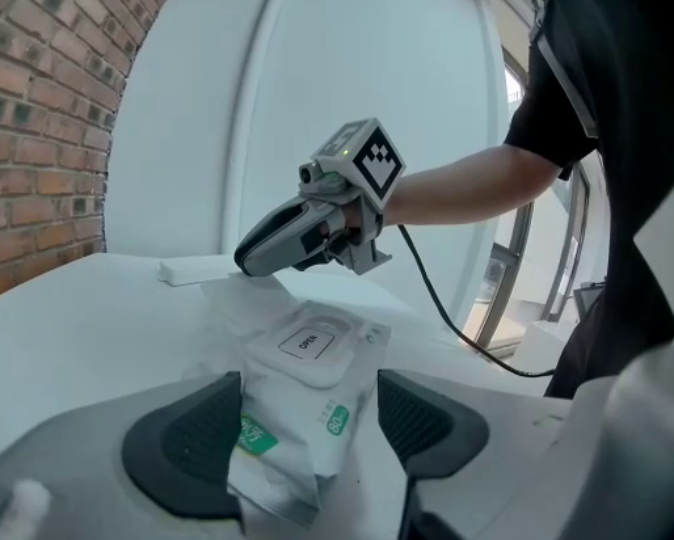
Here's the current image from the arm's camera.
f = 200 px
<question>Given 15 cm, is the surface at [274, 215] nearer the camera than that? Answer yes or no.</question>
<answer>No.</answer>
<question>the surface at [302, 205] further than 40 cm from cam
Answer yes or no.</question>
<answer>No.</answer>
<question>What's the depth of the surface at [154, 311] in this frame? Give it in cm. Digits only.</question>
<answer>19.5</answer>
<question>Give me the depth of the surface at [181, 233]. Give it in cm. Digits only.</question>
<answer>42.3</answer>
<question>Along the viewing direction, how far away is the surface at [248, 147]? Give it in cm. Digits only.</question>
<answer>42.8</answer>
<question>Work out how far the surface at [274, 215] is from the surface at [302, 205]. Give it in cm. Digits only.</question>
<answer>3.8</answer>
